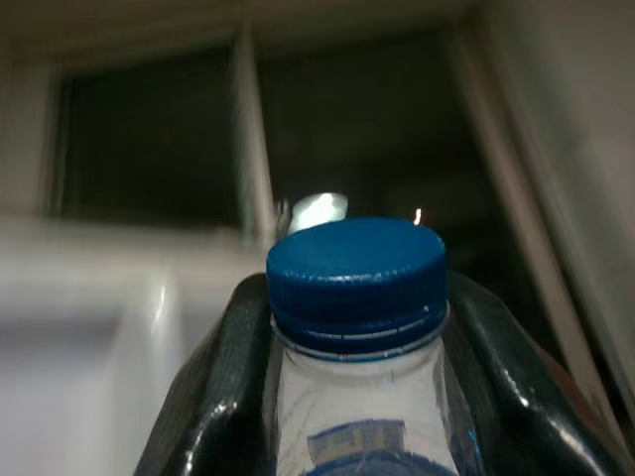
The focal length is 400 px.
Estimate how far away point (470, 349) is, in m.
0.06
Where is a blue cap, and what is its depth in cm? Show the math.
Pixel: (357, 269)
Endpoints: (269, 289), (446, 289)
Size in pixels = 446 - 269 = 177 px
Actual size ≈ 2.9 cm
Distance = focal length × actual size / size in pixels = 400 × 2.9 / 177 = 6.6 cm
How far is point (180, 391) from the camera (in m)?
0.06
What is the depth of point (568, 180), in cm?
85.9
